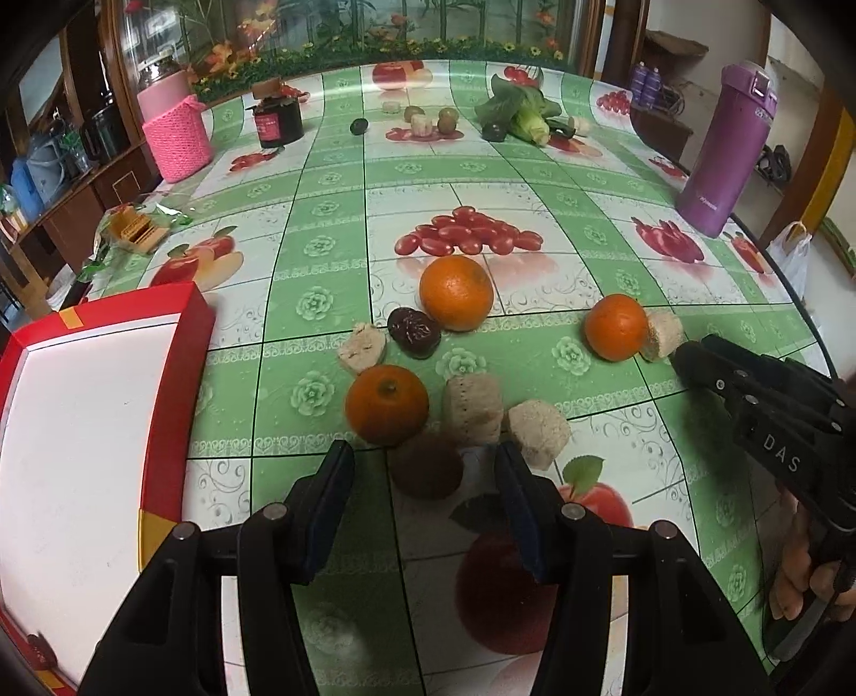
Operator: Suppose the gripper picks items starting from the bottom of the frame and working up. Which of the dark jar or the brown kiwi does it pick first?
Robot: The brown kiwi.
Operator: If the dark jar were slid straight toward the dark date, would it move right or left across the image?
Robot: Right.
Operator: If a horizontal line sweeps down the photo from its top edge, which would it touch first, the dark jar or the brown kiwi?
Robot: The dark jar.
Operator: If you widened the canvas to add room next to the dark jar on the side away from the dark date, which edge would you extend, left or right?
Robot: Left.
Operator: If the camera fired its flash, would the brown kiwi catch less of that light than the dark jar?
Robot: No.
